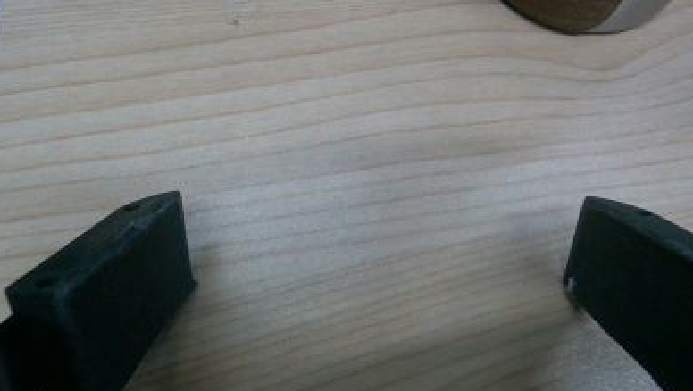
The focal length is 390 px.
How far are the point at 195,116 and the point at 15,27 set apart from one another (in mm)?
77

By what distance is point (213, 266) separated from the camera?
97 mm

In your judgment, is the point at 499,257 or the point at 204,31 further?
the point at 204,31

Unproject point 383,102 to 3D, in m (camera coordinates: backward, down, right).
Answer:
(-0.119, -0.028, 0.011)

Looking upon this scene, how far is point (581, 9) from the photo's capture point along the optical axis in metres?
0.123

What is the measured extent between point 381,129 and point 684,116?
9.4 cm

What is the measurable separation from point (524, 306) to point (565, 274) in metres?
0.013

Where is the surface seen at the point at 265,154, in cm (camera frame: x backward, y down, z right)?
(-11.1, -1.2, -2.3)

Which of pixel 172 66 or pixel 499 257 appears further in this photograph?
pixel 172 66

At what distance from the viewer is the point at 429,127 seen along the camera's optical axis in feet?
0.380

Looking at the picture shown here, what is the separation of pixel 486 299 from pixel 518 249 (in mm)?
16

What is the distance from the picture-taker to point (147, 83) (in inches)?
4.77

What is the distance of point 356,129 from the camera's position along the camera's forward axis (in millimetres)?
115

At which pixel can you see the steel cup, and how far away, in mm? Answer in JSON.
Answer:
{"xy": [579, 4], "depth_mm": 122}

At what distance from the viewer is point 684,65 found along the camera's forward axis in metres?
0.128

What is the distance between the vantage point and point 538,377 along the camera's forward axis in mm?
88

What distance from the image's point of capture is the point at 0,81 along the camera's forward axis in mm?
120
